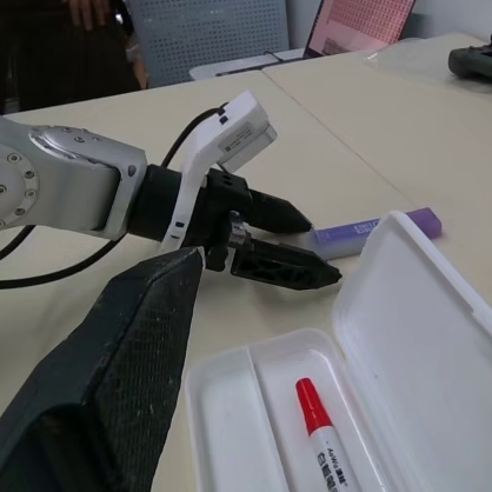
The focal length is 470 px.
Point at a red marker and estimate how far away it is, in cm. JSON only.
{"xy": [334, 463], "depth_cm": 22.5}
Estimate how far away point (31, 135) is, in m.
0.244
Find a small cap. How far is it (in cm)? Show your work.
Location: (316, 416)
Edge pixels: (301, 379), (319, 427)
Size in pixels = √((319 - 301)² + (427 - 379)²) = 51 px
Physical size ≈ 2.8 cm
Distance from the camera = focal length × physical size / size in pixels = 470 × 2.8 / 51 = 25.8 cm
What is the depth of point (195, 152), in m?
0.265
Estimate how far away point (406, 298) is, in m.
0.230
